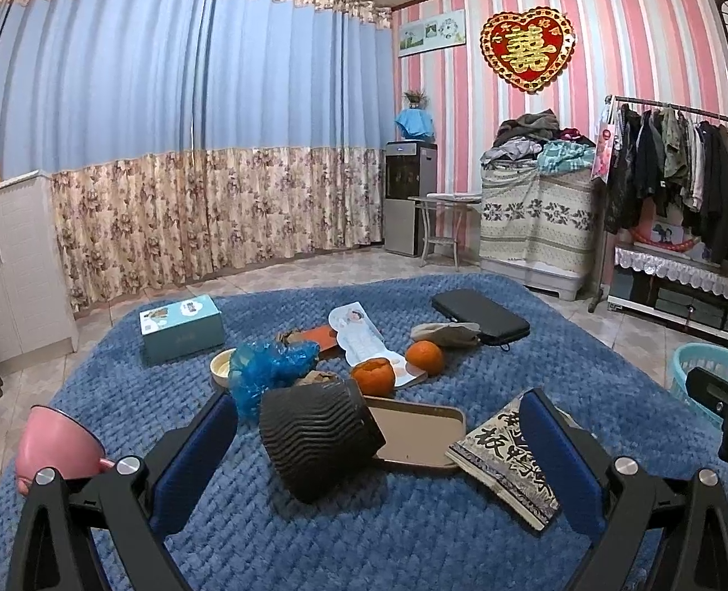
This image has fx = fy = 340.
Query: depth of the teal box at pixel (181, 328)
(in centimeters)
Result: 38.0 cm
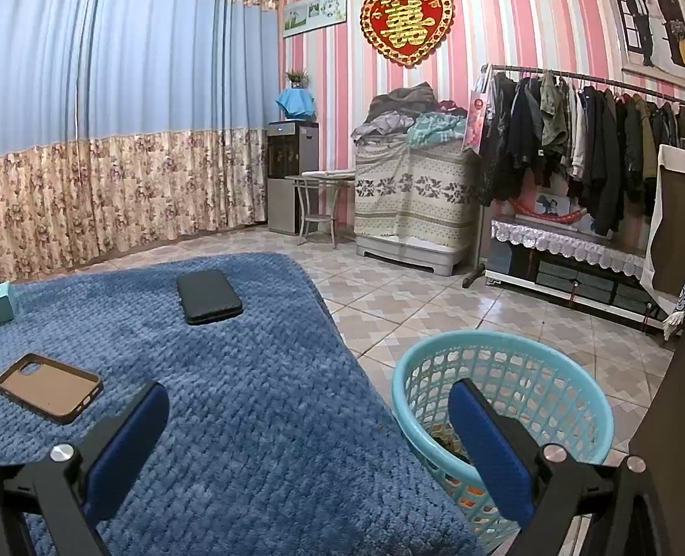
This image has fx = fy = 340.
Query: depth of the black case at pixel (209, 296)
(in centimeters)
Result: 46.6 cm
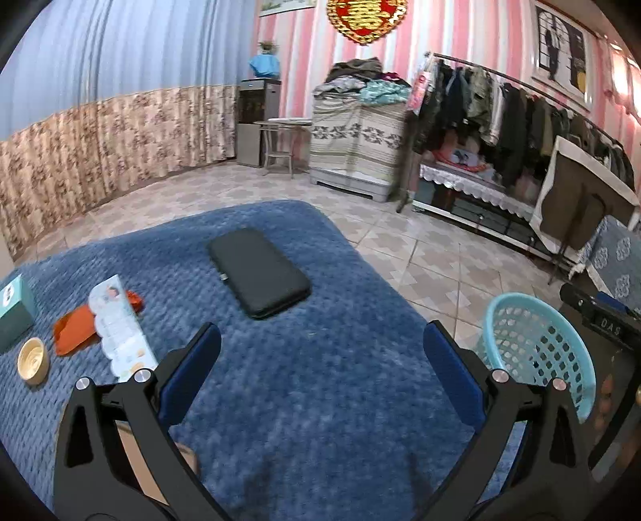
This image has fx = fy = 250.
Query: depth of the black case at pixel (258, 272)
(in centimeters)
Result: 28.3 cm
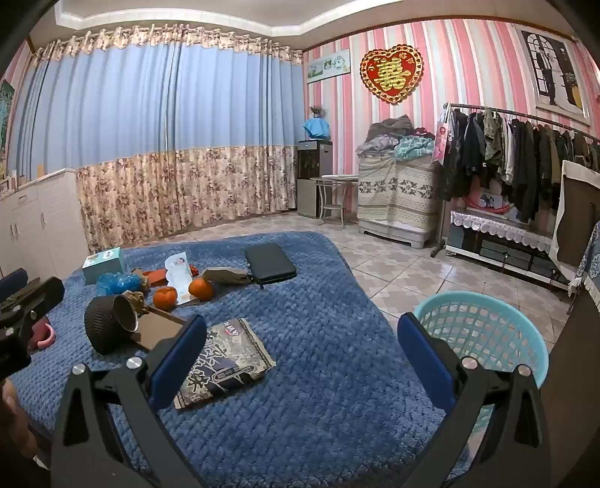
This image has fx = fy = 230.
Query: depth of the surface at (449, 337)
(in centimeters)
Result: 35.7 cm
